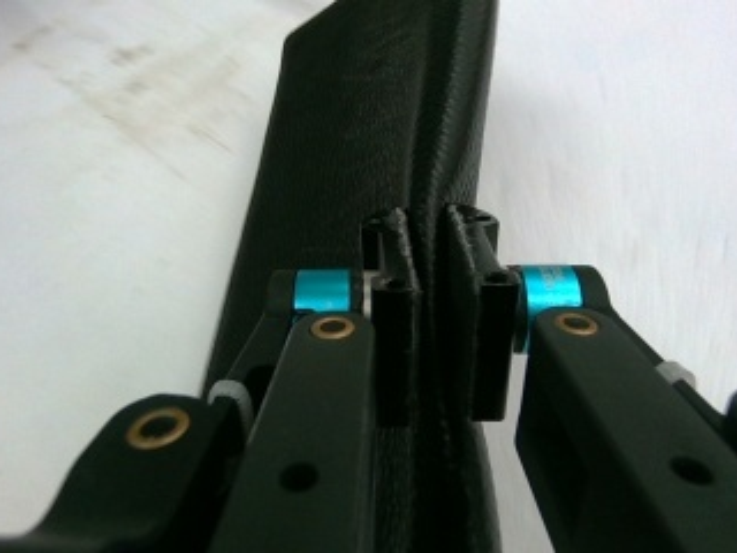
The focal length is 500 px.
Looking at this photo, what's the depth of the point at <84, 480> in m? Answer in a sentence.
The depth is 0.053 m.
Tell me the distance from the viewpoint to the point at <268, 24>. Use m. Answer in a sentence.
Its depth is about 0.273 m.
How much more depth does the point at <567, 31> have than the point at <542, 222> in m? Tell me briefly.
Looks like 0.055 m.
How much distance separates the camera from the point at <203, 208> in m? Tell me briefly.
About 0.208 m.
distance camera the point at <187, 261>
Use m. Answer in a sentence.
It's about 0.195 m away.
